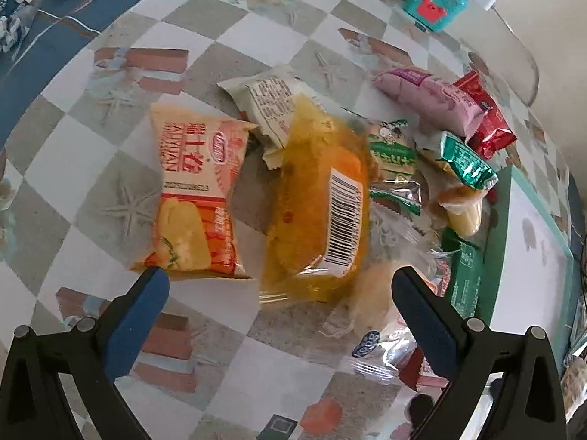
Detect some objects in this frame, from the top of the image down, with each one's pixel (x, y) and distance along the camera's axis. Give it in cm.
- white snack package: [266, 100], 16.1 cm
- pink snack package: [443, 105], 16.3 cm
- red snack package: [493, 134], 17.5 cm
- green snack package: [444, 149], 15.4 cm
- orange snack package: [202, 156], 12.0 cm
- green snack package: [394, 156], 16.6 cm
- yellow snack package: [317, 233], 11.1 cm
- green snack package: [462, 292], 14.5 cm
- clear plastic wrapped bread: [366, 334], 11.1 cm

